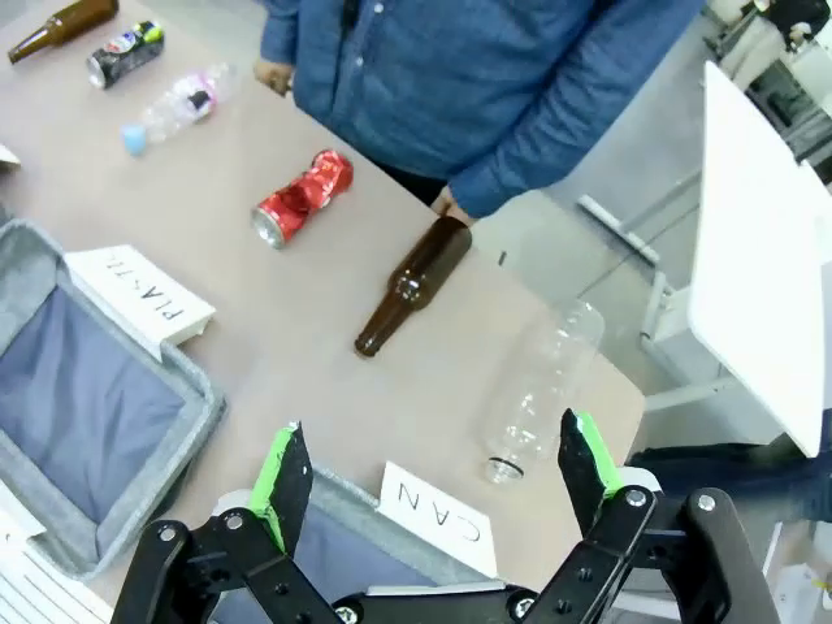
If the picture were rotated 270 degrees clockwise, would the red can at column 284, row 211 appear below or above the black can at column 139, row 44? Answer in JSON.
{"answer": "above"}
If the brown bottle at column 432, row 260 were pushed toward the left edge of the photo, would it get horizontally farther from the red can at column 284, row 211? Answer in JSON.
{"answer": "no"}
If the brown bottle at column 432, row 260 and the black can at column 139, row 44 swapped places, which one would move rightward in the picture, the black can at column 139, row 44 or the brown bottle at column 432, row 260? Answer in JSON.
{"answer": "the black can"}
